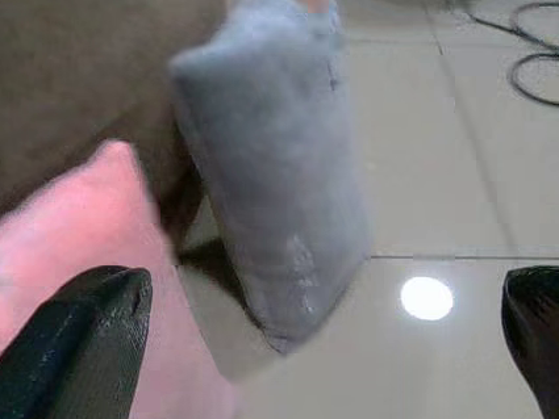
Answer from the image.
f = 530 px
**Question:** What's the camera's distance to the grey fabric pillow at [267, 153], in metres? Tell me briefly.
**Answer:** The grey fabric pillow at [267, 153] sits 0.50 m from the camera.

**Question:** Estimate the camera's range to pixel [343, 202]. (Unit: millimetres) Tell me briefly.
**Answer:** The range from the camera to pixel [343, 202] is 622 mm.

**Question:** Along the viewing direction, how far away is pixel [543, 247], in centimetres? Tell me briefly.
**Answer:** The camera sees pixel [543, 247] at a depth of 79 cm.

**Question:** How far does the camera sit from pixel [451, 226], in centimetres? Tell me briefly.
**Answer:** Looking through the camera, pixel [451, 226] is about 81 cm away.

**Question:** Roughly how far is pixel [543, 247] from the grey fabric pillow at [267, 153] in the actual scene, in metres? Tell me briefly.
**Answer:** Pixel [543, 247] and the grey fabric pillow at [267, 153] sit about 0.51 m from each other.

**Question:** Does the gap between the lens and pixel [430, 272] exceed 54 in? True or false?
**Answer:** false

